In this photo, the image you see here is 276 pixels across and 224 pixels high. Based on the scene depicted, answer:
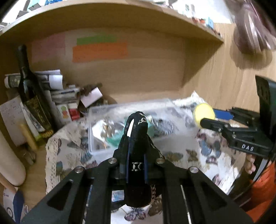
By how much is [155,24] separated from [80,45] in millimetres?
263

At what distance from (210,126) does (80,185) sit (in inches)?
7.41

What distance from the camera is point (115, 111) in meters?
0.393

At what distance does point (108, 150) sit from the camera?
180mm

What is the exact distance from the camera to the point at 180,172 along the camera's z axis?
0.068 metres

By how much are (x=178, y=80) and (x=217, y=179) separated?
0.501m

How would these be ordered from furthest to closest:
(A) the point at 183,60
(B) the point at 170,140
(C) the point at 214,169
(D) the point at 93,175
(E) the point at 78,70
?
(A) the point at 183,60
(E) the point at 78,70
(B) the point at 170,140
(C) the point at 214,169
(D) the point at 93,175

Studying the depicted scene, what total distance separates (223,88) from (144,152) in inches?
17.43

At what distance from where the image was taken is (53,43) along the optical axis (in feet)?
0.791

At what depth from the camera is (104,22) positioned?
0.773 feet

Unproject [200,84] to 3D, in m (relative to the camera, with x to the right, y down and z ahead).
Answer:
(0.299, -0.130, 0.450)

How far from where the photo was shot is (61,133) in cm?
22.0

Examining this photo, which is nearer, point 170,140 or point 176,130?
point 170,140

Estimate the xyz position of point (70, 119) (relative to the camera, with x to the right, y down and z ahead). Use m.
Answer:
(-0.214, 0.023, 0.299)

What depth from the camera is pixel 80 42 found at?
28.7 centimetres

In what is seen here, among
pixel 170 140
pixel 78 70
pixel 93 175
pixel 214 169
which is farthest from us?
pixel 78 70

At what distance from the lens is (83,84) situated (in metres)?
0.373

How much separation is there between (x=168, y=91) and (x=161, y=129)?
1.091ft

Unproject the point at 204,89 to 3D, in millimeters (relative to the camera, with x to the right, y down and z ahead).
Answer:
(309, -105, 434)

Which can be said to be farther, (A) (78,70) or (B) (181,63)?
(B) (181,63)

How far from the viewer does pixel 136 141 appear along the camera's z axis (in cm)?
9.1

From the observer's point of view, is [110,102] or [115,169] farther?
[110,102]

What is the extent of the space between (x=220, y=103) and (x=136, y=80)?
37.9 cm
